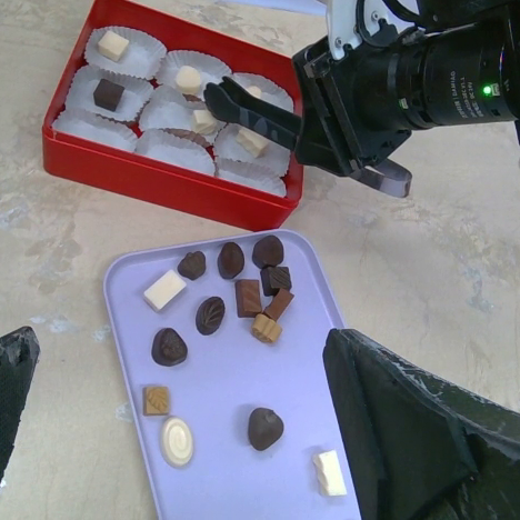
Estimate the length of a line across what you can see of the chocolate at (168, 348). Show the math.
True span ≈ 3.1 cm
Edges: (155, 335), (181, 361)
Apparent span = √((181 − 155)² + (361 − 335)²) = 37 px
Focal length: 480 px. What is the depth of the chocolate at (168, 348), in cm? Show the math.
Distance = focal length × true span ÷ apparent span = 480 × 3.1 ÷ 37 = 40.2 cm
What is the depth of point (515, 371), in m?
0.523
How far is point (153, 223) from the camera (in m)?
0.470
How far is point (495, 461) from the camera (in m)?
0.068
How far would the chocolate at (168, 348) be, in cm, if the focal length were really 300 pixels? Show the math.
Distance = focal length × true span ÷ apparent span = 300 × 3.1 ÷ 37 = 25.1 cm
